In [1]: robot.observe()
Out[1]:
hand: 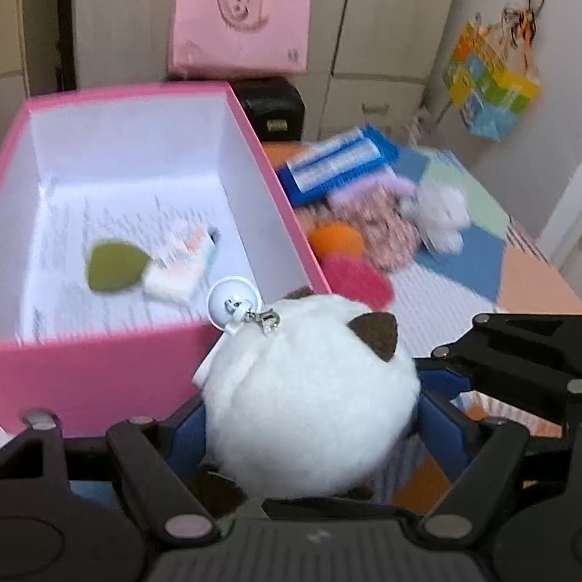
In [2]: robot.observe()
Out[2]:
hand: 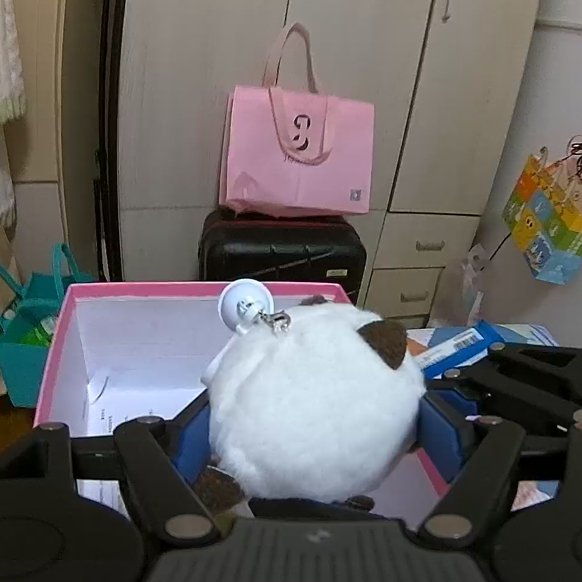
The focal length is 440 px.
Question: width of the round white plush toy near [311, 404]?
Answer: roughly 6.7 centimeters

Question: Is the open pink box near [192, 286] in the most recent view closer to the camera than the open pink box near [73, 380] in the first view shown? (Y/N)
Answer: N

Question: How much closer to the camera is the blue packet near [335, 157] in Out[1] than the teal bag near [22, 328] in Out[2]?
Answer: 39.4 centimeters

